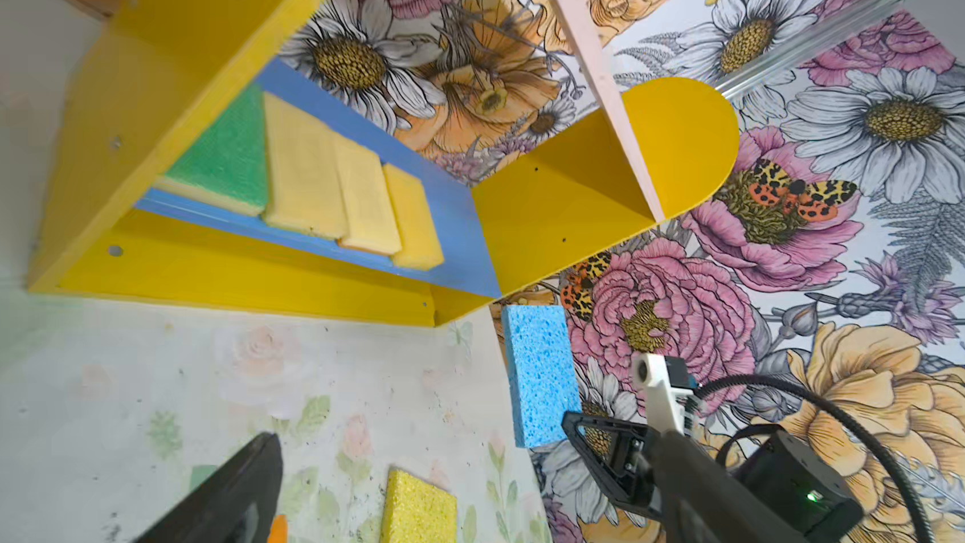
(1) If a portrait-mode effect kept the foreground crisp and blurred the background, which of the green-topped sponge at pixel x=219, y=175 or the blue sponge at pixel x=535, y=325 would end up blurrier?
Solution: the blue sponge
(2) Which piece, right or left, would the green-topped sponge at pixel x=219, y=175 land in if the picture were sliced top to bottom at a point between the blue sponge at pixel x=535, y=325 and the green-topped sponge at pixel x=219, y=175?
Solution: left
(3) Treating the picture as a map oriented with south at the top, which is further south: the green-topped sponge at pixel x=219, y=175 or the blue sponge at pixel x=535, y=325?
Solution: the green-topped sponge
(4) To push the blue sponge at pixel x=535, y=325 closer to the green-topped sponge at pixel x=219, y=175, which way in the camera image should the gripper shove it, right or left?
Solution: left
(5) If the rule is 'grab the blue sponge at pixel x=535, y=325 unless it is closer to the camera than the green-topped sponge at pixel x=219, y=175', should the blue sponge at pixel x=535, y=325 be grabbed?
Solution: yes
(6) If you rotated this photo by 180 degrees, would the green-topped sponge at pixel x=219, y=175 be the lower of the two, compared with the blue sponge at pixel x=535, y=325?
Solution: yes
